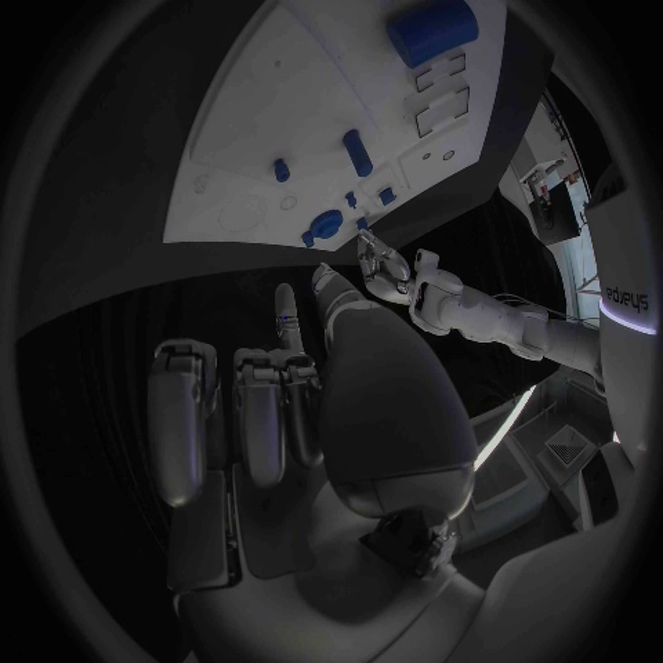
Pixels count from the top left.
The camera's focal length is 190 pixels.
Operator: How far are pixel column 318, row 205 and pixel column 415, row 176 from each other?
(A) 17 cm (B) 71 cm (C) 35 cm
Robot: (A) 17 cm
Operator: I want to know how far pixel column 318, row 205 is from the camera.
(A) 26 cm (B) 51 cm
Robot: (A) 26 cm
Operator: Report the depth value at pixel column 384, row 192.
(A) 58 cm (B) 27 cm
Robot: (B) 27 cm
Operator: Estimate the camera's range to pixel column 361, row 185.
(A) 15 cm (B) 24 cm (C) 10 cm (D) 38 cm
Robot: (B) 24 cm
